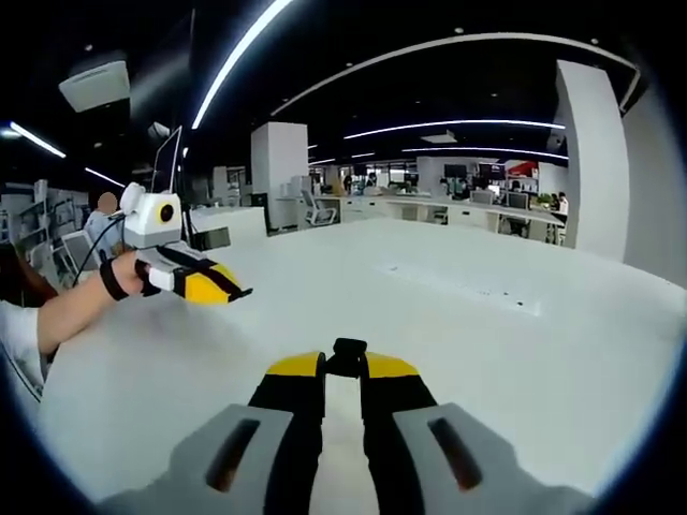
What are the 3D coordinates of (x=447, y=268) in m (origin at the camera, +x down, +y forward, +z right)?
(0.023, 0.390, 0.195)

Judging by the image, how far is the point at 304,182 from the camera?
381.8 cm

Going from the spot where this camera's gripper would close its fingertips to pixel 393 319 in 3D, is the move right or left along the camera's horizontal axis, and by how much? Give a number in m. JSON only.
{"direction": "right", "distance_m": 0.047}

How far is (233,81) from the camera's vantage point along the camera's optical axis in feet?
7.54

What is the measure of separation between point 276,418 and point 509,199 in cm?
403.0

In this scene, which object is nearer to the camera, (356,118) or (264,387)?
(264,387)

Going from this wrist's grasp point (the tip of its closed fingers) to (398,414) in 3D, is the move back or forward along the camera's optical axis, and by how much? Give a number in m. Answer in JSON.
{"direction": "back", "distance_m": 0.065}

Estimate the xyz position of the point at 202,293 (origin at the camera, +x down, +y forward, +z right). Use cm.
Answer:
(3.6, 18.7, -13.6)

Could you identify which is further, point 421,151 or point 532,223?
point 421,151

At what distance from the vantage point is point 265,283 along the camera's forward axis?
14.01 inches

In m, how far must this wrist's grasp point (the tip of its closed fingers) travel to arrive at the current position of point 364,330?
0.10

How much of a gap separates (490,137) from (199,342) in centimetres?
588.4

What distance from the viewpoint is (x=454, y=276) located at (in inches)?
14.03

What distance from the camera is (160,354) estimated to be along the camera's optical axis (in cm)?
17.0

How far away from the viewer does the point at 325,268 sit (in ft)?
1.37

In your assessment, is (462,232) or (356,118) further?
(356,118)

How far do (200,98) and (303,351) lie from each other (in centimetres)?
413.2

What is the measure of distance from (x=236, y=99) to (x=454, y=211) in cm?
385.8

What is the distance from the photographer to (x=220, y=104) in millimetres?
2926

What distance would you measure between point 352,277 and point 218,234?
1.84 m

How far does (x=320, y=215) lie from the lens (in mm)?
3326

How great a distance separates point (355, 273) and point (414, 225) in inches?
22.26

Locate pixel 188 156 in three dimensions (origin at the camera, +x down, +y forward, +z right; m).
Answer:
(-2.493, 4.230, -3.837)

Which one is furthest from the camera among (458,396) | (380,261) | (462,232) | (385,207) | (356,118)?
(356,118)

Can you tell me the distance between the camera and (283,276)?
388mm

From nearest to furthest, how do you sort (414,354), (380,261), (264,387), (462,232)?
(264,387)
(414,354)
(380,261)
(462,232)

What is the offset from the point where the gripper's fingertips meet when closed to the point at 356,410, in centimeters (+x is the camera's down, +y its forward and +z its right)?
(5.6, 0.7, -0.1)
